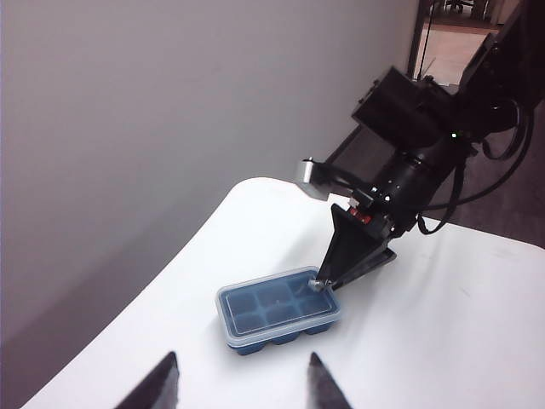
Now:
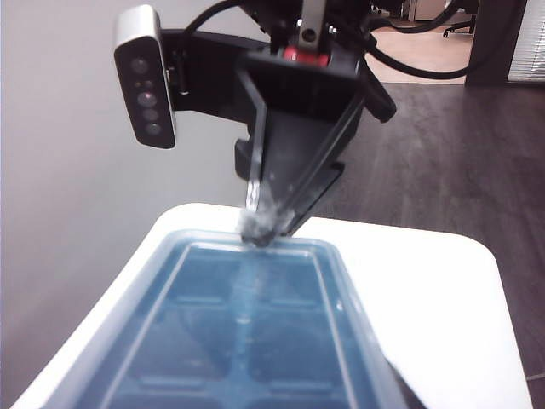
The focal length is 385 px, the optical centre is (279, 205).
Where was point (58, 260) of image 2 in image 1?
[130, 214]
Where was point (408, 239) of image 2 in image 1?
[481, 241]
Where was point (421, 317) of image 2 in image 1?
[489, 318]
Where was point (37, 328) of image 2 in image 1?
[105, 273]
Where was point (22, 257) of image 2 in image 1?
[101, 206]
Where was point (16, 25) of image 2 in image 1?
out of view
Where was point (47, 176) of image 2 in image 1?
[132, 135]
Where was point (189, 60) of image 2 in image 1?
moved
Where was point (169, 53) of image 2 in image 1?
moved
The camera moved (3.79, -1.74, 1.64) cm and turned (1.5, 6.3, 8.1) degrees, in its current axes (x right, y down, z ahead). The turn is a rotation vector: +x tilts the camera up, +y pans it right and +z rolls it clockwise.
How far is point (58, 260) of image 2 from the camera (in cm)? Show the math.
In image 1: (130, 214)
Lens distortion: small
Corrected for the turn = (130, 214) rotated by (-1.5, -6.3, -8.1) degrees = (82, 250)
Parallax in x = 82 - 58 = 24 px
Pixels from centre = 82 - 279 = -197 px
Depth = (focal length * move right - pixels from centre * move ahead) / parallax = (385 * 3.79 - (-197) * 1.64) / 24 = (1459.15 - (-323.08)) / 24 = 1782.23 / 24 = 74.3 cm
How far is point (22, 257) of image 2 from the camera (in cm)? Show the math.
In image 1: (101, 206)
Lens distortion: small
Corrected for the turn = (101, 206) rotated by (-1.5, -6.3, -8.1) degrees = (49, 246)
Parallax in x = 49 - 22 = 27 px
Pixels from centre = 49 - 279 = -230 px
Depth = (focal length * move right - pixels from centre * move ahead) / parallax = (385 * 3.79 - (-230) * 1.64) / 27 = (1459.15 - (-377.2)) / 27 = 1836.35 / 27 = 68.0 cm
